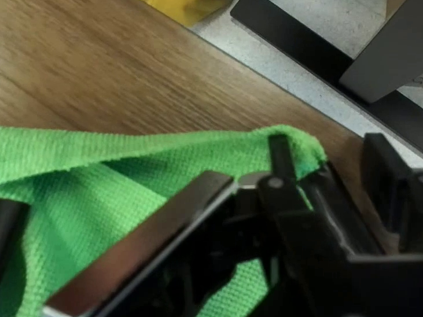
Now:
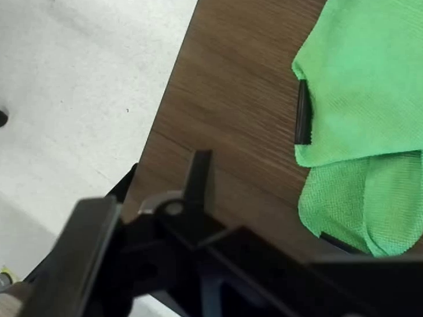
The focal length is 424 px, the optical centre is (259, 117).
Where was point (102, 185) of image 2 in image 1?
out of view
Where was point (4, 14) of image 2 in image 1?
out of view
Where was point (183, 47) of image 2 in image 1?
out of view
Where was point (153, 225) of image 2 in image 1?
on the gripper
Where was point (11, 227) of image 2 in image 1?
out of view
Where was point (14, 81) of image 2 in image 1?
out of view
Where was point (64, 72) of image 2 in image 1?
out of view
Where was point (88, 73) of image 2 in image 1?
out of view
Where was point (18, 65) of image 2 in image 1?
out of view
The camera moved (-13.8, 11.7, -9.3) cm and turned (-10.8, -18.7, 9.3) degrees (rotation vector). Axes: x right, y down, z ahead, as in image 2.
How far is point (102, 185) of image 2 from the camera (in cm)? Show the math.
Same point in image 1: out of view, so can't triangulate
Depth: about 128.1 cm
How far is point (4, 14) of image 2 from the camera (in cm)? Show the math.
Same point in image 1: out of view, so can't triangulate
Depth: about 134.3 cm
